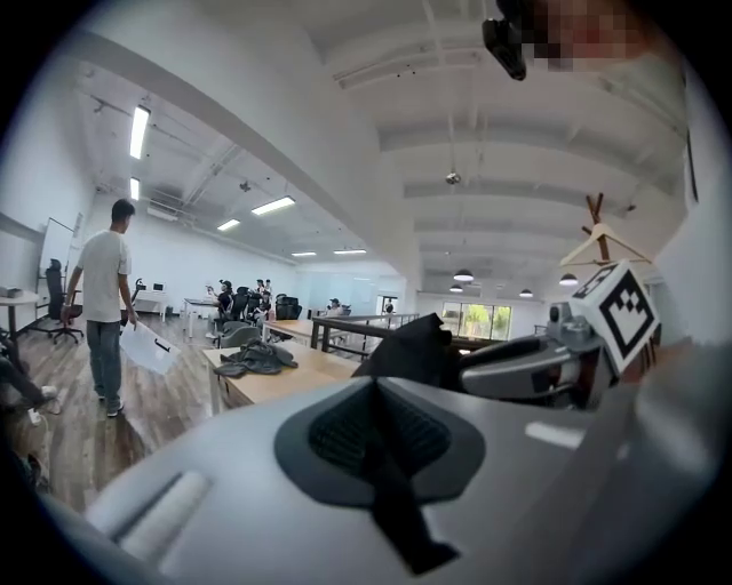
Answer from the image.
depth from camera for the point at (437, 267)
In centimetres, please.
584.4 cm
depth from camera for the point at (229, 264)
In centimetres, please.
484.1 cm
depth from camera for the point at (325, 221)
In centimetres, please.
496.3 cm
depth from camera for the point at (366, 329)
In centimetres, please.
146.2 cm
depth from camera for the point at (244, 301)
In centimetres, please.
307.0 cm
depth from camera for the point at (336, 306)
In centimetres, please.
460.8 cm
